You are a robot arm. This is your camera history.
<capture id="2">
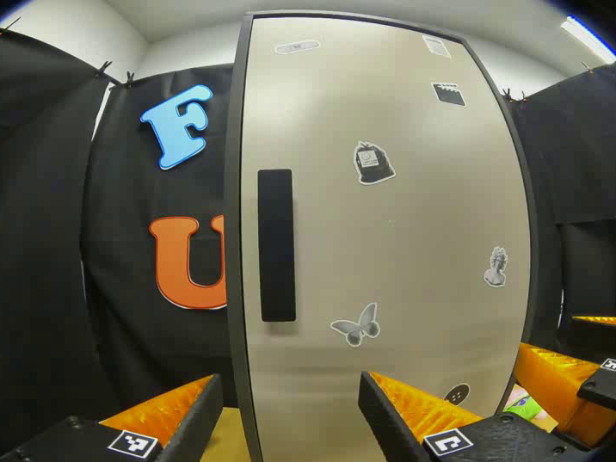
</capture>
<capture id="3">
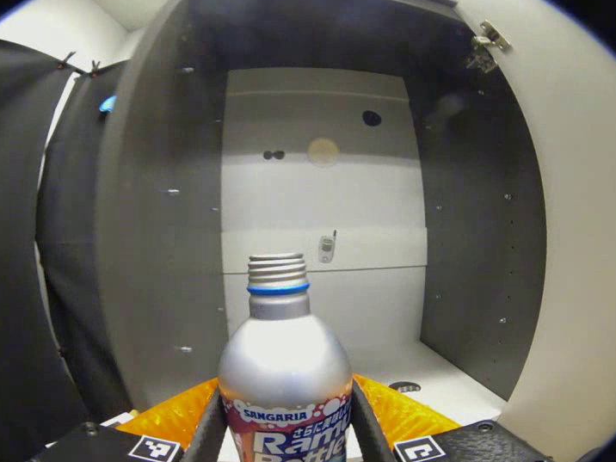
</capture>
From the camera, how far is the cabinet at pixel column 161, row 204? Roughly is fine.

0.20m

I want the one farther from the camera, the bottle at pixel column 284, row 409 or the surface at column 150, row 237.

The surface at column 150, row 237

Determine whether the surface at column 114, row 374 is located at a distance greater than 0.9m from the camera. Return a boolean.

False

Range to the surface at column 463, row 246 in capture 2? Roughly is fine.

0.26m

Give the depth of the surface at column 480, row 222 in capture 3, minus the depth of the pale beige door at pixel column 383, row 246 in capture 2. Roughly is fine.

0.04m

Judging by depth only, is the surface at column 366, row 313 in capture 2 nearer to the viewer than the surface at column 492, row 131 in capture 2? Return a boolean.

True

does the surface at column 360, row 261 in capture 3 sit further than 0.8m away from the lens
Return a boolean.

False

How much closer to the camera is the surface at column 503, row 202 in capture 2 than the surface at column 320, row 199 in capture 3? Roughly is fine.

0.14m

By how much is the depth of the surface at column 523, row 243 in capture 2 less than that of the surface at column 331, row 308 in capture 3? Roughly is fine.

0.14m

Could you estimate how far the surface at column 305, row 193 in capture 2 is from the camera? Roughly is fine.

0.26m

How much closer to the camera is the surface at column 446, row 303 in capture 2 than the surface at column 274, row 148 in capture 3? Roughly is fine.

0.17m

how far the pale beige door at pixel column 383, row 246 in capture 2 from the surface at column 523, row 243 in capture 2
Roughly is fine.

0.20m

